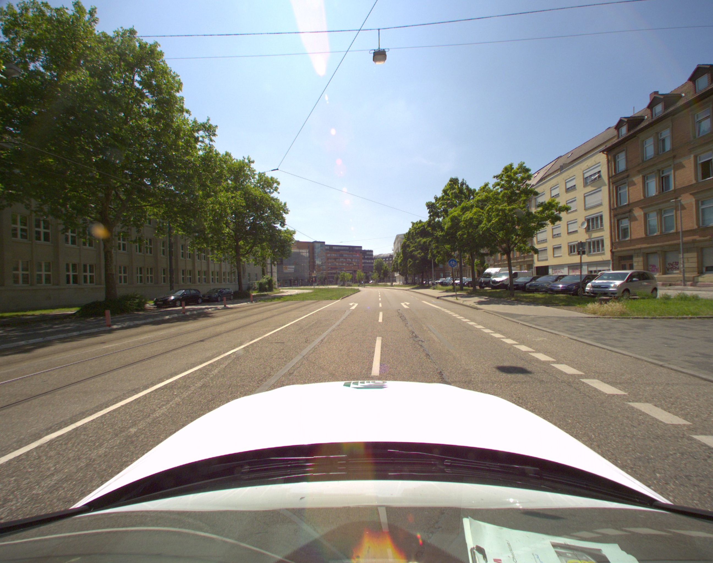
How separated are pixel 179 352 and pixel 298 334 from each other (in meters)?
2.87

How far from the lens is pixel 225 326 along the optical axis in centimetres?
981

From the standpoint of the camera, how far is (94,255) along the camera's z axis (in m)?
25.9

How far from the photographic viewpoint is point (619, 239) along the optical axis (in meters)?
28.0

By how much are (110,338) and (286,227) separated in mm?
32719

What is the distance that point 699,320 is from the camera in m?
8.19

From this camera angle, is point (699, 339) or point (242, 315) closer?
point (699, 339)

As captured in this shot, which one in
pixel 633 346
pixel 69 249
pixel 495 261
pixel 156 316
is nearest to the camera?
pixel 633 346

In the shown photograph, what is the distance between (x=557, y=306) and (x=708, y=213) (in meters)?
21.1

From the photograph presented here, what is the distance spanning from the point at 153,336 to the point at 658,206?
1483 inches

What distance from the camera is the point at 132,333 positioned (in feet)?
29.6

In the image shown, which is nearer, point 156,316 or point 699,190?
point 156,316

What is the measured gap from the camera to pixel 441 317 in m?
10.9

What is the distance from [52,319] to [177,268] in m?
22.5

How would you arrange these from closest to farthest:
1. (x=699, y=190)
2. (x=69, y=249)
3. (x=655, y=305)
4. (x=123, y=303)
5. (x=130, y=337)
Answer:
(x=130, y=337)
(x=655, y=305)
(x=123, y=303)
(x=699, y=190)
(x=69, y=249)

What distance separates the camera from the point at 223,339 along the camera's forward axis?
7.33 m

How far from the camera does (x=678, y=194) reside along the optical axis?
886 inches

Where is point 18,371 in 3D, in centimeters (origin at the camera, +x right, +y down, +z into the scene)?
(-635, 168, 495)

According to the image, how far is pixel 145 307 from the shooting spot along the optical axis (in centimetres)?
1954

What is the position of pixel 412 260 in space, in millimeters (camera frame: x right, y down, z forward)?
(9093, -3447, 47853)

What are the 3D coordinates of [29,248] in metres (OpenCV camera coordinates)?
(-26.19, -2.41, 21.02)

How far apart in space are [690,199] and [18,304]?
53.0 m

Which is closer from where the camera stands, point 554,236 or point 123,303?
point 123,303
